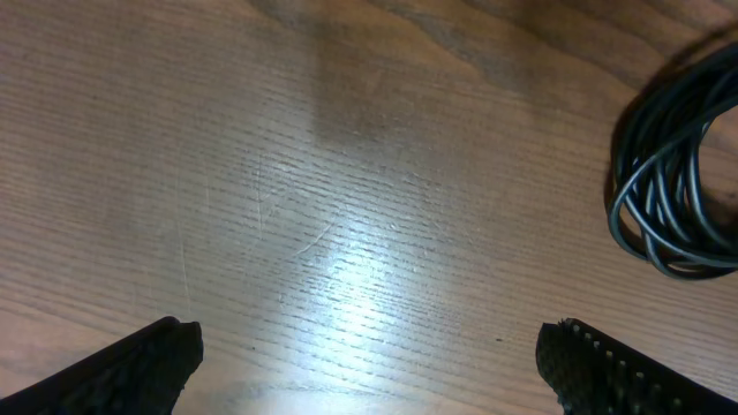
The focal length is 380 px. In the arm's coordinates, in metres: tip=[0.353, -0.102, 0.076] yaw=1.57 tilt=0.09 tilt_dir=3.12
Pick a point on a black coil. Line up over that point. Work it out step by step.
Black coil: at (690, 248)
Where the gripper would land: (369, 214)
Gap right in the picture ≈ 0.135 m
Gap up in the picture ≈ -0.004 m
Picture right, in the arm's axes = (cos(yaw), sin(yaw)) = (cos(1.57), sin(1.57)) = (0.001, 1.000)
Picture up, in the arm's axes = (-sin(yaw), cos(yaw)) = (-1.000, 0.001)
Move = gap right × picture right + gap up × picture up = 0.135 × (0.001, 1.000) + (-0.004) × (-1.000, 0.001) = (0.004, 0.135) m
Target = tip + move = (0.353, -0.102) + (0.004, 0.135) = (0.357, 0.033) m
Distance to move = √(0.004² + 0.135²) = 0.135 m
Already lined up (within 0.02 m)? 0.135 ≥ 0.02, so no
